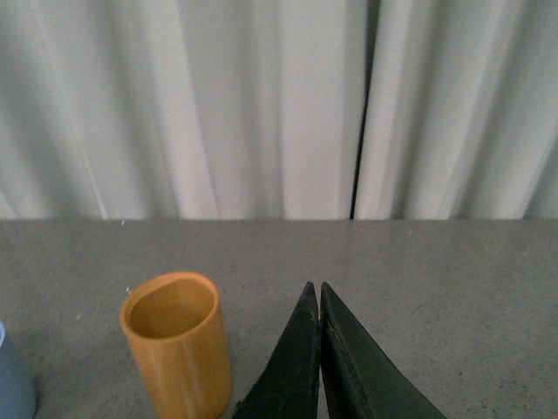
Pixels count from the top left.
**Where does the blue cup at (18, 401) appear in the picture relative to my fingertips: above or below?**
The blue cup at (18, 401) appears below the fingertips in the picture.

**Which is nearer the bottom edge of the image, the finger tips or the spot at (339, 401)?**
The spot at (339, 401) is nearer the bottom of the image than the finger tips.

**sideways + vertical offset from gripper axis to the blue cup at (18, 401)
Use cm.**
Go 24.8 centimeters to the left and 23.8 centimeters down.

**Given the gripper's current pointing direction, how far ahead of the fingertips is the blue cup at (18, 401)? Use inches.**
That'd be 4.4 inches.

